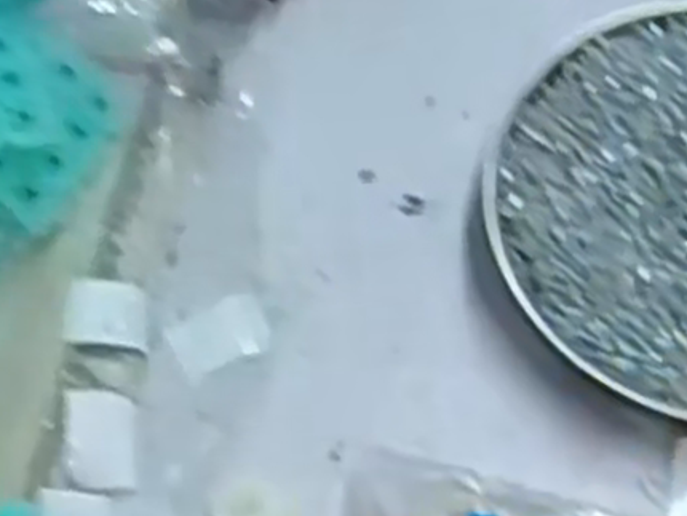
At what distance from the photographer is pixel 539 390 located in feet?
1.16

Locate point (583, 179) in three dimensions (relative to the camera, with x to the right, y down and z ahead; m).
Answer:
(0.072, -0.024, 0.355)

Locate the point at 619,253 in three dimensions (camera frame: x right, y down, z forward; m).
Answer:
(0.081, -0.002, 0.348)

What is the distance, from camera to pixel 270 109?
390mm

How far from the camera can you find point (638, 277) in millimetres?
345

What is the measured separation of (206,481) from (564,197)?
0.13 m

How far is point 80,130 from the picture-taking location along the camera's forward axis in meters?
0.37

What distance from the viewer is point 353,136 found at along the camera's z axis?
391 mm

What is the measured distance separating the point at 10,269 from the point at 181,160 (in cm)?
6.5

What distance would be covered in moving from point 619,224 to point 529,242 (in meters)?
0.03

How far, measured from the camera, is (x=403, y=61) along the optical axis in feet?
1.32

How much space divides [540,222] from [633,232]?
27 millimetres

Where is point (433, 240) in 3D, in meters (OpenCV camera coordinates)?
(0.029, -0.006, 0.375)

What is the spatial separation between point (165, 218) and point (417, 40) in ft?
0.35

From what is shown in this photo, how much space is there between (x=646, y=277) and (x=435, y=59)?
0.11 metres

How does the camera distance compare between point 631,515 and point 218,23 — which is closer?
point 631,515

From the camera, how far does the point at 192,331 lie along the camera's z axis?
1.203ft

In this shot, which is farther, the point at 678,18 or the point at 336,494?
the point at 678,18

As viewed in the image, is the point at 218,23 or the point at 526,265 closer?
the point at 526,265

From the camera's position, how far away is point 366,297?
0.37 meters

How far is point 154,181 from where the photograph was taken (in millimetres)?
382
